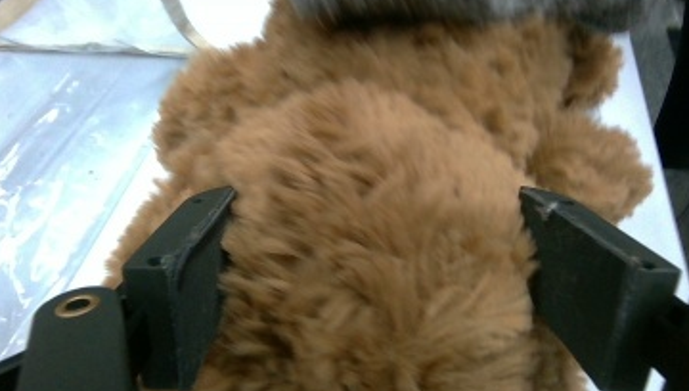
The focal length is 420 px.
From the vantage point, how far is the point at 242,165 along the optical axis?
0.093 m

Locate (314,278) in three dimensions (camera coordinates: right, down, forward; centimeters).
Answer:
(-0.6, 1.6, 8.1)

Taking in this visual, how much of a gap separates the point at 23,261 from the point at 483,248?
248mm

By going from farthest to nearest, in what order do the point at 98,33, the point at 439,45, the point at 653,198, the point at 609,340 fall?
1. the point at 98,33
2. the point at 653,198
3. the point at 439,45
4. the point at 609,340

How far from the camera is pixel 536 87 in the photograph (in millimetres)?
126

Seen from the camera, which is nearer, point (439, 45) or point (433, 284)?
point (433, 284)

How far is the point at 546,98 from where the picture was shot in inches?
5.03

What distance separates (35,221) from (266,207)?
0.224 m

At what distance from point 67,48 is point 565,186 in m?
0.373

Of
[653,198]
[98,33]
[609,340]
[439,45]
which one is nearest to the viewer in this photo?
[609,340]

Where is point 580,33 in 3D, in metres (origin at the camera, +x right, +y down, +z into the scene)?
(0.080, -0.055, 0.139)

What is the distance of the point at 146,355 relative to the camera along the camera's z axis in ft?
0.214

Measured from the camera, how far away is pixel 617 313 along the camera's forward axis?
2.69 inches

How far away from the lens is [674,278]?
6.5 cm

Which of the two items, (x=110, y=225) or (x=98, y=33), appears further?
(x=98, y=33)

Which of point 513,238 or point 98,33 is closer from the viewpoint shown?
point 513,238

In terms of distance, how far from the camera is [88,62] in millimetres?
318

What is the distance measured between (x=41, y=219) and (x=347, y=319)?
23.9cm

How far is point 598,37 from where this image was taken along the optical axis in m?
0.141

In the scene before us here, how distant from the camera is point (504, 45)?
0.433 feet

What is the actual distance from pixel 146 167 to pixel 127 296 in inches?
8.34

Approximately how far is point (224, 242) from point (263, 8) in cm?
30.6

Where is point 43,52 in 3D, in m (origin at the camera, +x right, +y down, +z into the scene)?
(-0.247, -0.117, 0.331)
